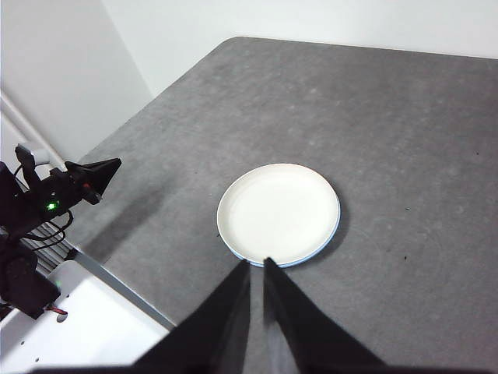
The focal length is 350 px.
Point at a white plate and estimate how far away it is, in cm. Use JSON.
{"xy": [278, 213], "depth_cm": 59.5}
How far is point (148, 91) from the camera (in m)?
1.662
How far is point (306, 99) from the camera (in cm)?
80.0
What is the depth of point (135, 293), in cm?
57.5
